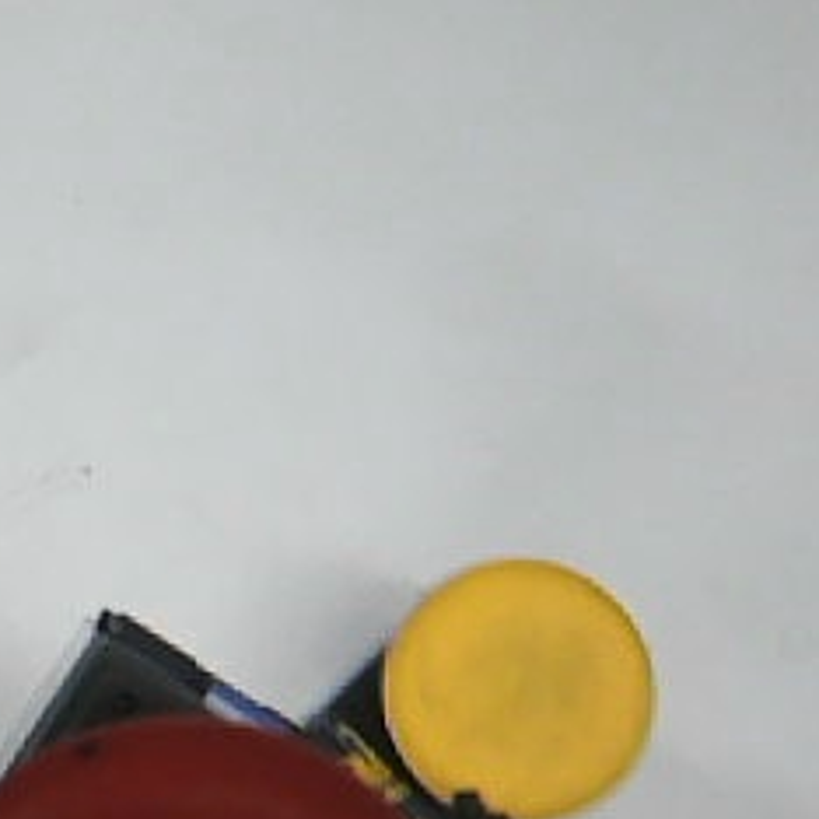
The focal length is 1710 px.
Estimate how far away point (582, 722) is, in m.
0.239
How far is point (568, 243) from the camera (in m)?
0.329
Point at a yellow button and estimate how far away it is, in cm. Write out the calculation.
Pixel: (523, 691)
Endpoints: (426, 599), (611, 784)
Apparent size = sqrt((611 - 426)**2 + (784 - 599)**2) = 262 px
Actual size ~ 3.6 cm
Distance from the camera = focal length * actual size / apparent size = 1710 * 3.6 / 262 = 23.5 cm
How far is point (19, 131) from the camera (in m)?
0.325
